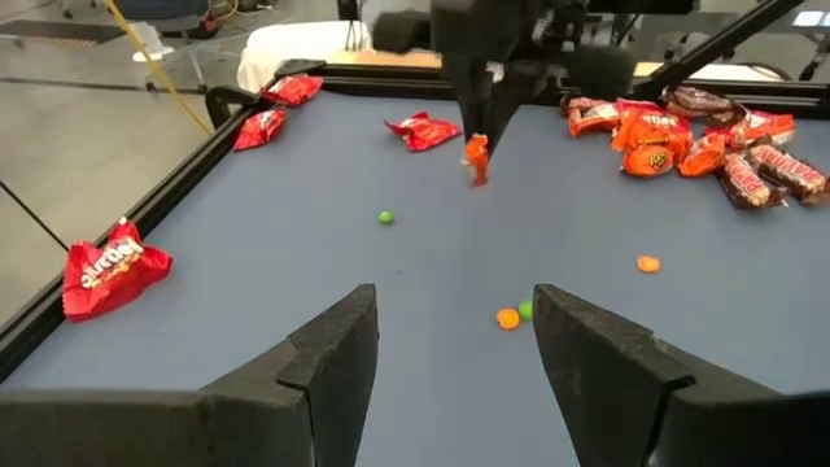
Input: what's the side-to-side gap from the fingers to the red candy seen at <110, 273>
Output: Roughly 9.9 inches to the left for the red candy seen at <110, 273>.
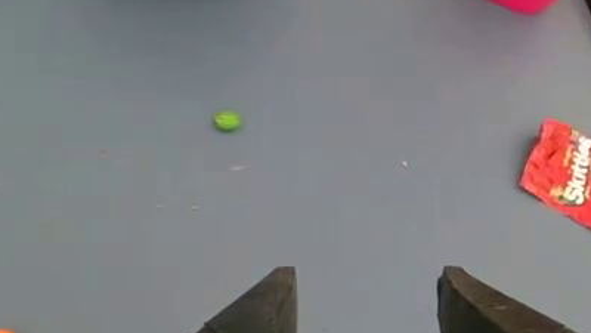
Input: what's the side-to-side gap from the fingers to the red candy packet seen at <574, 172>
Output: Roughly 6.8 inches to the right for the red candy packet seen at <574, 172>.
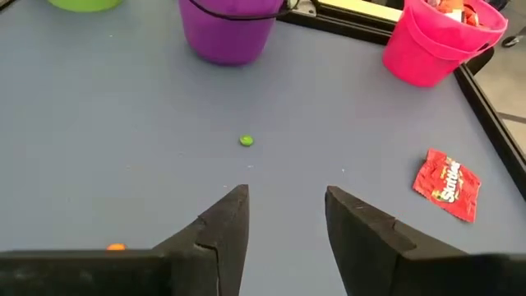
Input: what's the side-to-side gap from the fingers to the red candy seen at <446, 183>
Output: Roughly 8.4 inches to the right for the red candy seen at <446, 183>.
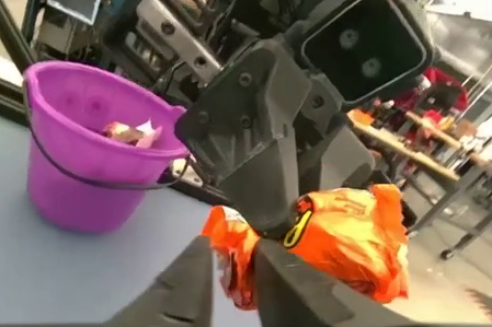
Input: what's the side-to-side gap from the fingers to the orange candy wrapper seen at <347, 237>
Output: Roughly 1.4 inches to the right for the orange candy wrapper seen at <347, 237>.
